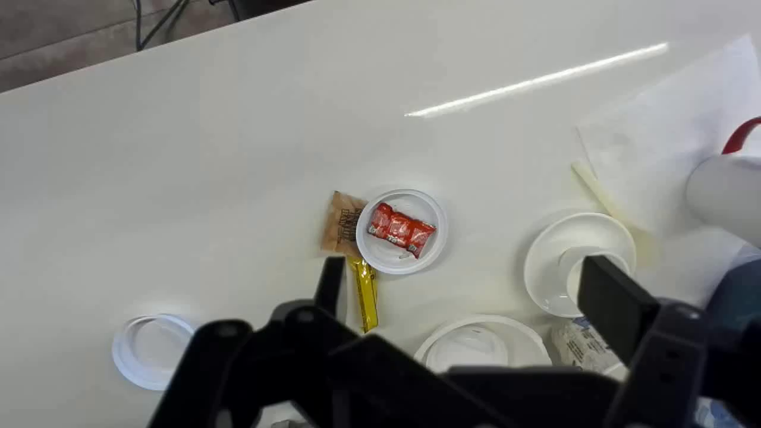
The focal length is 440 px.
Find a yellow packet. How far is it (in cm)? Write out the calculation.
Position in the image: (363, 271)
Endpoints: (360, 258), (374, 326)
Span in the image = sqrt((374 - 360)^2 + (326 - 258)^2) = 69 px
Physical span ≈ 7.6 cm
Depth = focal length * physical span / span in the image = 440 * 7.6 / 69 = 48.5 cm
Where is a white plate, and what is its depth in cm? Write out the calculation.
Position in the image: (387, 257)
Endpoints: (356, 232), (447, 232)
Span in the image = 447 - 356 = 91 px
Physical span ≈ 9.4 cm
Depth = focal length * physical span / span in the image = 440 * 9.4 / 91 = 45.5 cm
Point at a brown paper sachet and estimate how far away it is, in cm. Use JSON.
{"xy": [339, 235], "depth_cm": 44.1}
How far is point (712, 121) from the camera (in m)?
0.440
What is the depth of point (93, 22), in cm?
106.4
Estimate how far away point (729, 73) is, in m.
0.425
